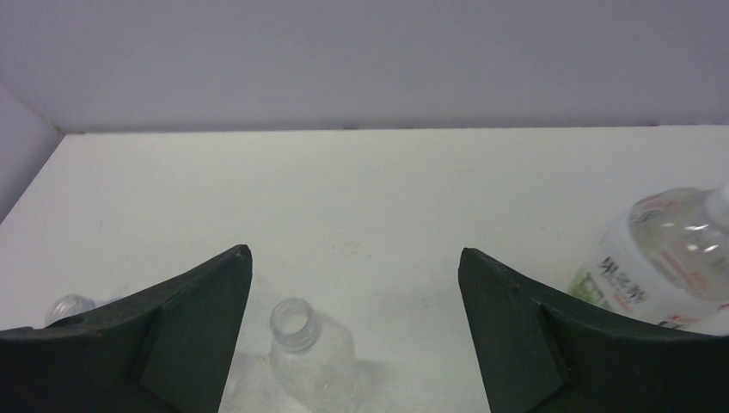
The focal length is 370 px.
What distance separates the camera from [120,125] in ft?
2.19

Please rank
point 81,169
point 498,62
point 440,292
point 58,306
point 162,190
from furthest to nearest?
point 81,169
point 162,190
point 498,62
point 440,292
point 58,306

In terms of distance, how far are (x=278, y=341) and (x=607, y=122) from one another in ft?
1.76

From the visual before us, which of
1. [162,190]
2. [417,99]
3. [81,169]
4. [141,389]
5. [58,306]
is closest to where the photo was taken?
[141,389]

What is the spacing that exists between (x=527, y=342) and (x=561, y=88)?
1.619ft

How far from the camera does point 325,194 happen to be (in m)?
0.53

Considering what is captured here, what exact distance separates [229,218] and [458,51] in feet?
1.25

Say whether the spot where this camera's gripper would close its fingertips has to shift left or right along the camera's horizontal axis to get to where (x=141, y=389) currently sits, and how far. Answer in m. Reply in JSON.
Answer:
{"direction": "left", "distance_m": 0.042}

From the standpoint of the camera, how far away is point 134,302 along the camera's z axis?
0.09 m

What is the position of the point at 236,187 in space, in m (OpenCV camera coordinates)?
(-0.190, -0.029, 0.566)

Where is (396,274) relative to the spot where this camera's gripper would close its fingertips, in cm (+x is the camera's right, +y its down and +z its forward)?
(4.5, 6.5, 30.1)

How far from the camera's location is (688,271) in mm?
234

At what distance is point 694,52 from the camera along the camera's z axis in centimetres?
42.2

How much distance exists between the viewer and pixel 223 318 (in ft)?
0.39

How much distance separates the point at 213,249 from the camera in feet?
1.67

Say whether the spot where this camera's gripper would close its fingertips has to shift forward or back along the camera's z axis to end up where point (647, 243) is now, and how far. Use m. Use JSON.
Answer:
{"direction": "forward", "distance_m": 0.100}

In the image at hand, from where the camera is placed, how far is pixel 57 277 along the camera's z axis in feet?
1.72

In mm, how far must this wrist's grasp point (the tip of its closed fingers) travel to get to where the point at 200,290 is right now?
63

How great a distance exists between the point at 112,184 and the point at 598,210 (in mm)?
721

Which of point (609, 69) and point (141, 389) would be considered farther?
point (609, 69)

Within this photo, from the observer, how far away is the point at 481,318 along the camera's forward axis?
0.12 metres

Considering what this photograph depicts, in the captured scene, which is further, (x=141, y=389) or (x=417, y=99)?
(x=417, y=99)

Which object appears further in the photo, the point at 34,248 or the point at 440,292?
the point at 34,248

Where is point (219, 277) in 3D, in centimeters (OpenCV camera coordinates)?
(-4.4, 2.2, 11.5)

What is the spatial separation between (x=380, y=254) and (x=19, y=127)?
0.66 metres

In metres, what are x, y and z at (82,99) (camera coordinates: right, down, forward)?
(-0.468, -0.179, 0.619)
